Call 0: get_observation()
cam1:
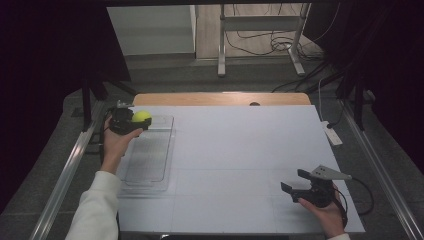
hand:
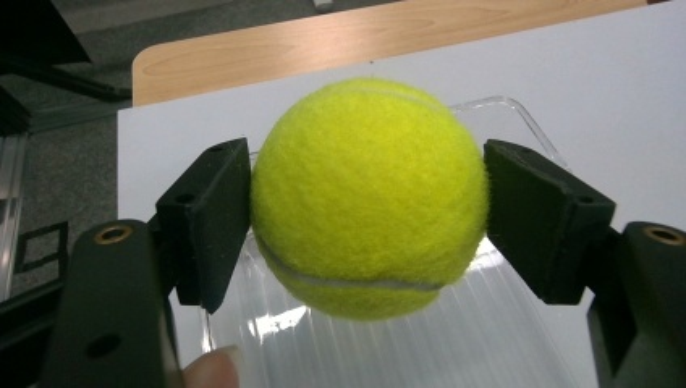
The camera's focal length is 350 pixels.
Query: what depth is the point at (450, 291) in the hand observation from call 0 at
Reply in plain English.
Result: The camera sees the point at (450, 291) in the hand observation from call 0 at a depth of 19.9 cm.
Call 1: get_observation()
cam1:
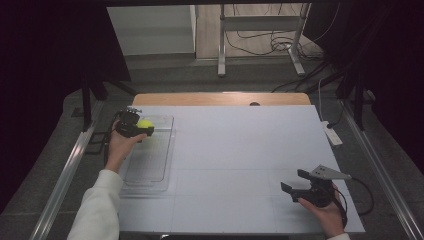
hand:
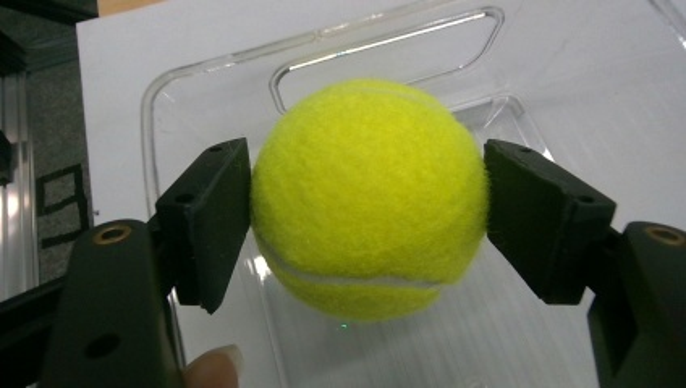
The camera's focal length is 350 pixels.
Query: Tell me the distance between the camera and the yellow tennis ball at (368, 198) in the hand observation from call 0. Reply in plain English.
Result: The yellow tennis ball at (368, 198) in the hand observation from call 0 lies at roughly 6.6 cm from the camera.
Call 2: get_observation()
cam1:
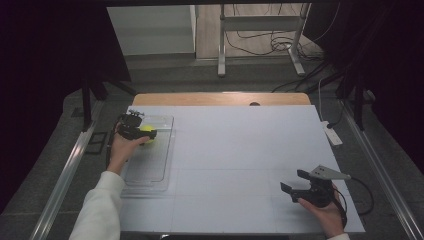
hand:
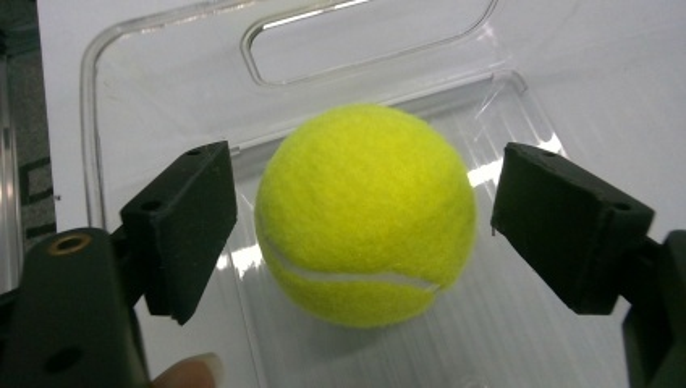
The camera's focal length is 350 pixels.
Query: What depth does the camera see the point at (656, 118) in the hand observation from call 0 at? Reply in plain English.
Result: The distance between the camera and the point at (656, 118) in the hand observation from call 0 comes out to 26.6 cm.
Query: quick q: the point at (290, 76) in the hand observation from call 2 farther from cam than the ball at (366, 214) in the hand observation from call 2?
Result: yes
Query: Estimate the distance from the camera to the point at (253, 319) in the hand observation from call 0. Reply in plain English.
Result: Seen from the camera, the point at (253, 319) in the hand observation from call 0 lies at a depth of 19.5 cm.
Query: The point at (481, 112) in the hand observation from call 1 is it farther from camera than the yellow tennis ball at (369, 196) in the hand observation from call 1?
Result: yes
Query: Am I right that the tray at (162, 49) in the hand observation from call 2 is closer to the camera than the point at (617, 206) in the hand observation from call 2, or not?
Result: no
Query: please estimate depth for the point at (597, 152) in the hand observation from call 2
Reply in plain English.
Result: The camera sees the point at (597, 152) in the hand observation from call 2 at a depth of 15.2 cm.
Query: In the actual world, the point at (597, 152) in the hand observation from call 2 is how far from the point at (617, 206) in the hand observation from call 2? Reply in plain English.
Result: The 3D distance between the point at (597, 152) in the hand observation from call 2 and the point at (617, 206) in the hand observation from call 2 comes to 10.1 cm.
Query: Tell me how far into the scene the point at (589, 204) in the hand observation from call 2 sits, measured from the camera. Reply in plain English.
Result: The point at (589, 204) in the hand observation from call 2 appears at a camera distance of 7.4 cm.
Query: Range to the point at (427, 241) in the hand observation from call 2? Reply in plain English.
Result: The point at (427, 241) in the hand observation from call 2 sits 9.1 cm from the camera.
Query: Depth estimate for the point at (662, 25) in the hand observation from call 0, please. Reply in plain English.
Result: In camera coordinates, the point at (662, 25) in the hand observation from call 0 has a depth of 32.4 cm.
